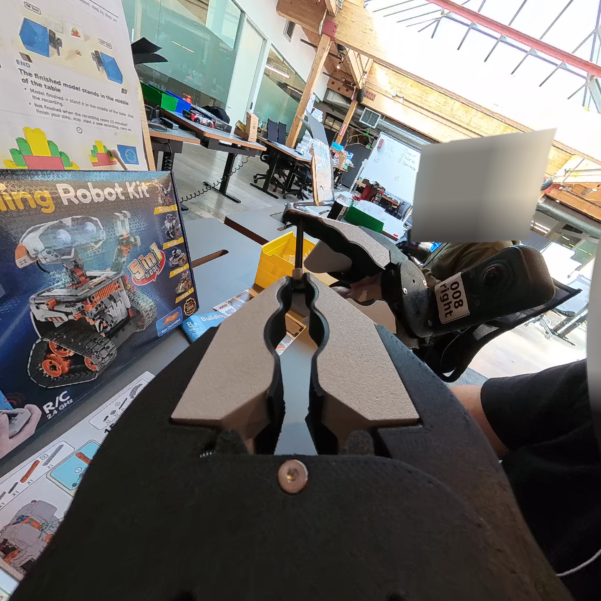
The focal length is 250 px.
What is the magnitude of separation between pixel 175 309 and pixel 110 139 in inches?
9.57

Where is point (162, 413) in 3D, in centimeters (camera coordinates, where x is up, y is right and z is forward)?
(-2.9, -3.6, 6.6)

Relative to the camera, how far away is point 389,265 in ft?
0.729

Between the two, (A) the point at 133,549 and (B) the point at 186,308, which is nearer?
(A) the point at 133,549

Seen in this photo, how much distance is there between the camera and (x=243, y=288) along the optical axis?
605mm

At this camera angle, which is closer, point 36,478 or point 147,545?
point 147,545

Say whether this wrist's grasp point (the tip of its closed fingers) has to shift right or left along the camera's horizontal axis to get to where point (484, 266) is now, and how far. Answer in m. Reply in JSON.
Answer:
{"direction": "right", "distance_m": 0.145}

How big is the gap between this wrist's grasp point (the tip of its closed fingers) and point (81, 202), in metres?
0.250

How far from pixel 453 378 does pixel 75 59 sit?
1569 mm

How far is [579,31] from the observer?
4020 millimetres

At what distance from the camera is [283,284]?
0.399 feet

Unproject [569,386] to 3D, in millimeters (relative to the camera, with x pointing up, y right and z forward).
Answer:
(-96, 298, 280)

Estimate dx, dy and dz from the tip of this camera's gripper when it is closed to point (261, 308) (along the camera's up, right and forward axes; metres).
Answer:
(-0.018, -0.016, -0.048)

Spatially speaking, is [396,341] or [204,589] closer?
[204,589]

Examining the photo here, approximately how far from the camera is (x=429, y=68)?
4.653 metres

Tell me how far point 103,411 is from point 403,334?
0.338 meters

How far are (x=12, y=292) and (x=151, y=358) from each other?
0.185 meters

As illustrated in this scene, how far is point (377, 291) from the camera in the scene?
0.228 meters

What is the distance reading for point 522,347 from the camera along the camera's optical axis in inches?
136.83

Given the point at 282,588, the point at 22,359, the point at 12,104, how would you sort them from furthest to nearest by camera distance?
the point at 12,104, the point at 22,359, the point at 282,588

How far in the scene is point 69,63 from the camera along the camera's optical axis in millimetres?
279

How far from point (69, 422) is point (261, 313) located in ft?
1.031

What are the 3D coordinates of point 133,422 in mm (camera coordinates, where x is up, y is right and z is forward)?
(-31, -42, 64)

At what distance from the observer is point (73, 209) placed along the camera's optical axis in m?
0.243

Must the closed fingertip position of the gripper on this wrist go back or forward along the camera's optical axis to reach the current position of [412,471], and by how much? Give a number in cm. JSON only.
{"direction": "back", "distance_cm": 10.2}

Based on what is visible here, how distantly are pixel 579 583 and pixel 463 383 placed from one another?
7.171 feet

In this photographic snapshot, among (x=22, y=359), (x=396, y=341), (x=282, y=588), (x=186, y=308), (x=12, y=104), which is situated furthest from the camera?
(x=186, y=308)
